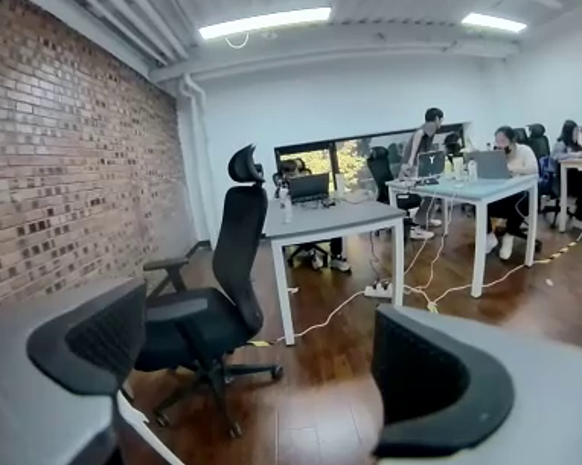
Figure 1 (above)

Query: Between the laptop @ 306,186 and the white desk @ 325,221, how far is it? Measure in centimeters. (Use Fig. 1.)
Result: 66 centimeters
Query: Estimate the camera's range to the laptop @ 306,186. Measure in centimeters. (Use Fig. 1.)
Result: 190 centimeters from the camera.
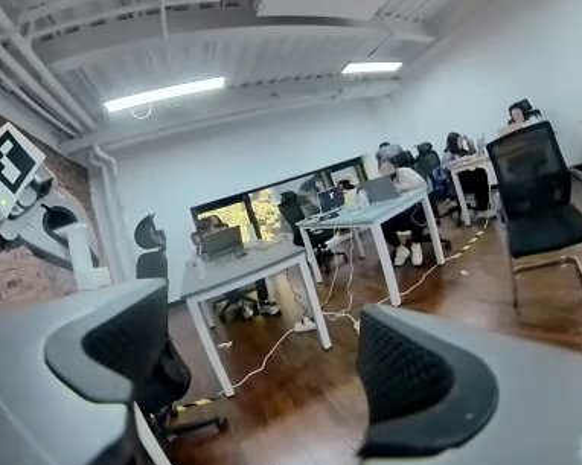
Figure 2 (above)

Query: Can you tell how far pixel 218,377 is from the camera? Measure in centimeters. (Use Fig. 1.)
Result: The depth is 108 centimeters.
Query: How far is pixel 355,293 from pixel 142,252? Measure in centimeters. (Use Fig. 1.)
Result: Straight line: 188 centimeters.
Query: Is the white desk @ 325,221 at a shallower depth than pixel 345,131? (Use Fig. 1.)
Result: Yes.
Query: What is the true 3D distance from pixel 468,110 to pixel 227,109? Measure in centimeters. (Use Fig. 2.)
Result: Looks like 370 centimeters.
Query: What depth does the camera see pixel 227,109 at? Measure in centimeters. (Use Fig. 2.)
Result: 258 centimeters.
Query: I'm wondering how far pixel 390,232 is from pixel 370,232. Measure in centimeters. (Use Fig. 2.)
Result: It's about 154 centimeters.
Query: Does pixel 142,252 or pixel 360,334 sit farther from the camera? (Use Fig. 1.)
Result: Pixel 142,252 lies farther out.
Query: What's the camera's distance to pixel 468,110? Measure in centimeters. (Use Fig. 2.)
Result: Looks like 288 centimeters.
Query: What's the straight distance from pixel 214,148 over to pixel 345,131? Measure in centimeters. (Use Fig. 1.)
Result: Straight line: 195 centimeters.
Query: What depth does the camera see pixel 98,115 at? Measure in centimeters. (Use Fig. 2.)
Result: 212 centimeters from the camera.
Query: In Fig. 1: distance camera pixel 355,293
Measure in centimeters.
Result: It's roughly 191 centimeters from the lens.
